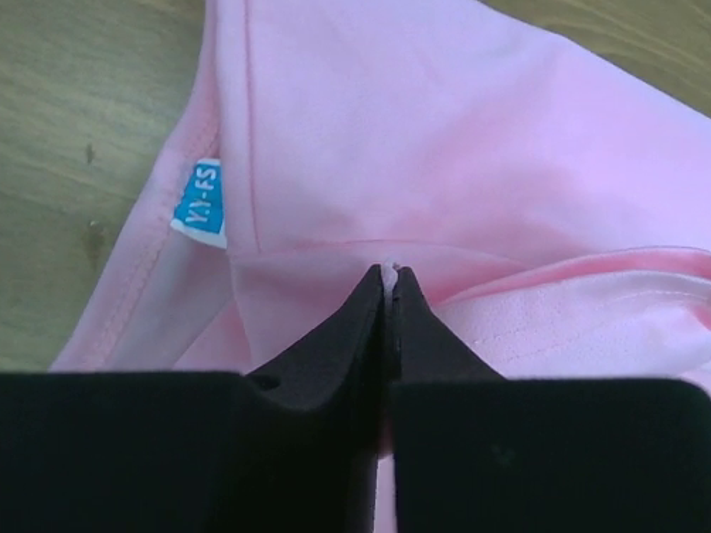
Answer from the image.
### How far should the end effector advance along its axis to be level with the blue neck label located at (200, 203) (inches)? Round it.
1 inch.

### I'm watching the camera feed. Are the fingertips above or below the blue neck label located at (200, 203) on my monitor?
The fingertips appear below the blue neck label located at (200, 203) in the photo.

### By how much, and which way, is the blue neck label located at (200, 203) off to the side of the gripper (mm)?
Left: 57 millimeters.

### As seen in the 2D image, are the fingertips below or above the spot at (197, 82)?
In the 2D image, the fingertips are below the spot at (197, 82).

